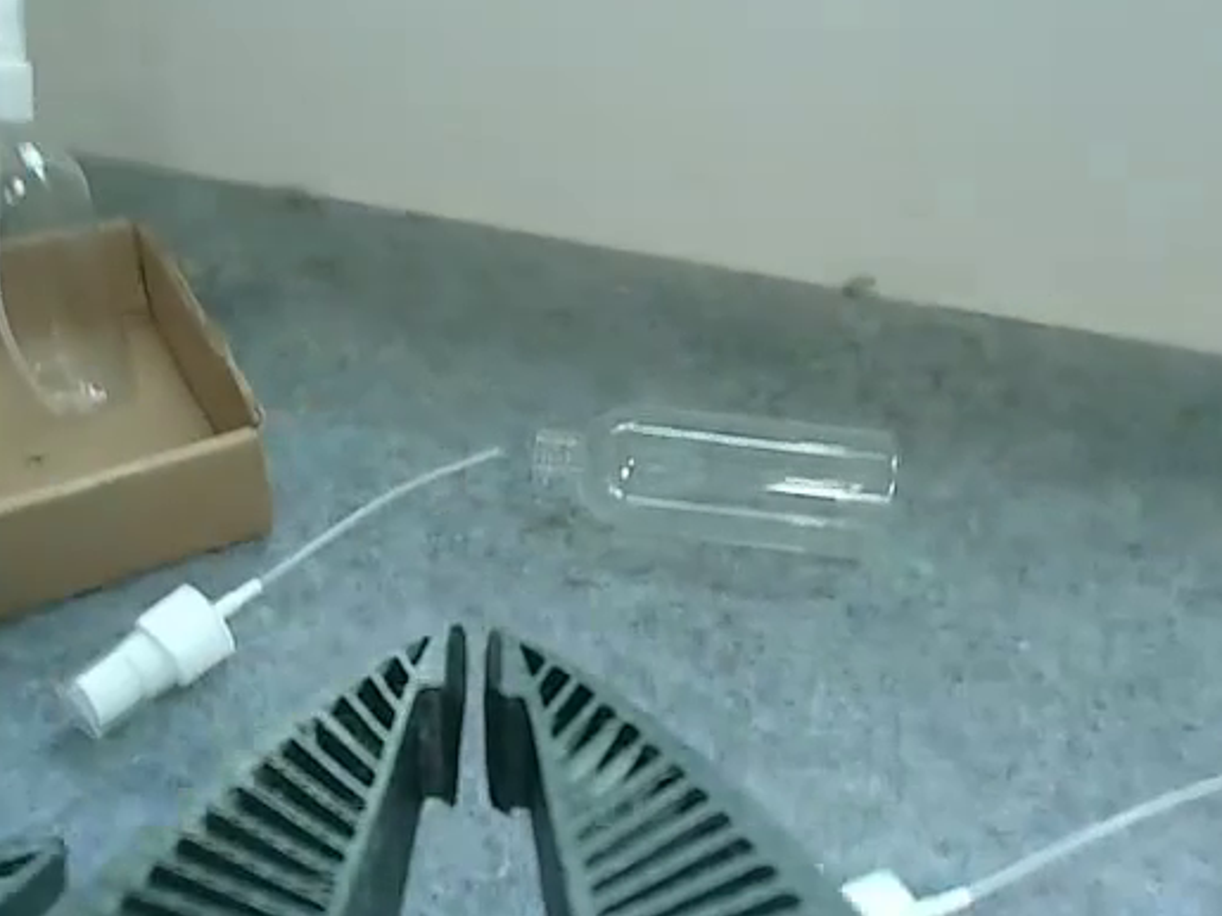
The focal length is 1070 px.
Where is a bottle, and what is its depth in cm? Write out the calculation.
Location: (739, 480)
Endpoints: (532, 456), (893, 497)
Span in the image = √((893 - 532)² + (497 - 456)²) = 363 px
Physical span ≈ 12.4 cm
Depth = focal length × physical span / span in the image = 1070 × 12.4 / 363 = 36.6 cm
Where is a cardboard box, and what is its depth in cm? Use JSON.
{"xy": [62, 506], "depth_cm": 29.0}
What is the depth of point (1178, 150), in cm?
40.5
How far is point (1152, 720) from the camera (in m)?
0.30
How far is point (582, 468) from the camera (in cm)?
36.9
